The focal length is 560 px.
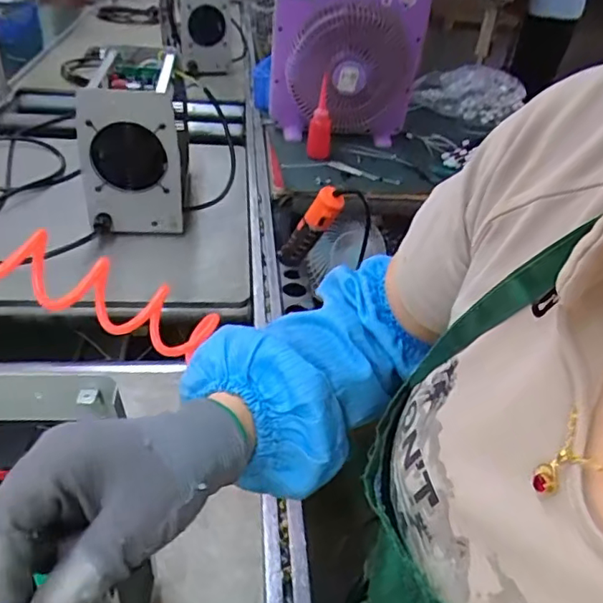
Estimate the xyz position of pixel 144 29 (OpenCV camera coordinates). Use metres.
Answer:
(-0.620, -1.075, 2.221)

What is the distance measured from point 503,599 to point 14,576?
191 mm

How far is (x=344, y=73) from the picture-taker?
1120mm

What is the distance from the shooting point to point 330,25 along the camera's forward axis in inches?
42.25

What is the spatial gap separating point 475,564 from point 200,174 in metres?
1.00

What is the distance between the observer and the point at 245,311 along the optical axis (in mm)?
857

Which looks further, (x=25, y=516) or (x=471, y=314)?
(x=471, y=314)

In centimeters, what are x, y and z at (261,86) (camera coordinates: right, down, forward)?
(-9.5, -51.7, 135.1)

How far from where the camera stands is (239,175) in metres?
1.13

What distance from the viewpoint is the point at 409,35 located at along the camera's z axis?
114.9 centimetres

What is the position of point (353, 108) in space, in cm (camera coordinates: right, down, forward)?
(10.7, -39.8, 116.1)

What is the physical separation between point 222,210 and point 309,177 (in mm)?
199

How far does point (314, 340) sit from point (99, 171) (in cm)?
63.9

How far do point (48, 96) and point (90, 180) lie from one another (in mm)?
520

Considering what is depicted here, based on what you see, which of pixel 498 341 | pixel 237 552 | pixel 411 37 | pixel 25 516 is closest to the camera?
pixel 25 516

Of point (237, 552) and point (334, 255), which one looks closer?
point (237, 552)

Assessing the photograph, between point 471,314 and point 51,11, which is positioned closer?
point 471,314

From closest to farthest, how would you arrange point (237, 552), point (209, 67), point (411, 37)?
point (237, 552)
point (411, 37)
point (209, 67)

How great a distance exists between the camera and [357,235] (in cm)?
121.5

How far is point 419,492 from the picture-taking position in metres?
0.26

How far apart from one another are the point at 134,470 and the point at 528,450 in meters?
0.17

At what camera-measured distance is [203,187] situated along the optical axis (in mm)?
1077

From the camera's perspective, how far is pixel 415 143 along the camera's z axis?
4.354 feet
